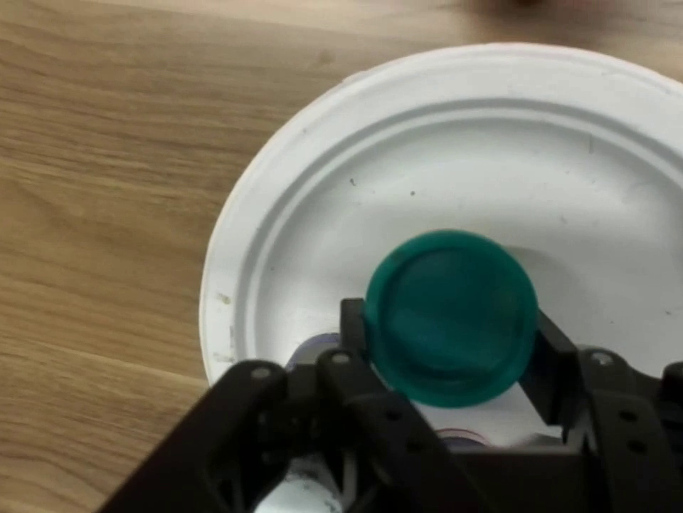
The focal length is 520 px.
Does the gap between the lens and the teal-lidded green tub near x=451, y=321 exceed 6.1cm?
yes
How far back from the lens is the spot at x=200, y=355?
about 23.5cm
From this vantage point, how far off is the white plate near x=570, y=185?
about 17.9cm
Which is closer to where the photo was taken from, the spot at x=119, y=115 or the spot at x=490, y=283?
the spot at x=490, y=283
